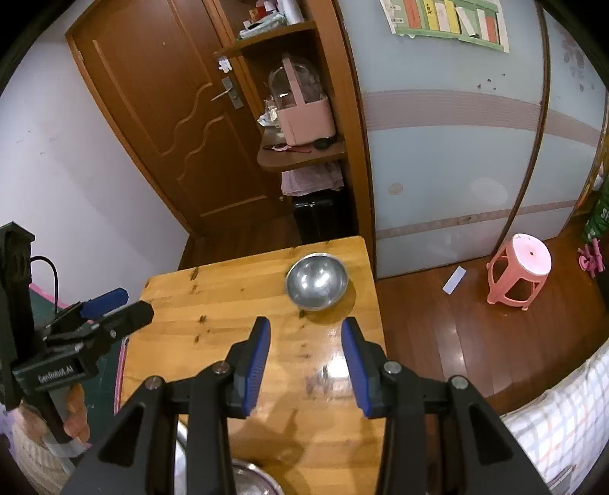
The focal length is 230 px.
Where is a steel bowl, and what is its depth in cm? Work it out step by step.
Location: (318, 279)
Endpoints: (289, 297), (343, 266)
Apparent size = √((343 − 289)² + (297 − 266)²) = 62 px
Actual size ≈ 10.9 cm
Depth = focal length × actual size ÷ apparent size = 230 × 10.9 ÷ 62 = 40.4 cm
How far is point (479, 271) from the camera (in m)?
1.02
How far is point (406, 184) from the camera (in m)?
0.70
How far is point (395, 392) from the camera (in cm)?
6.8
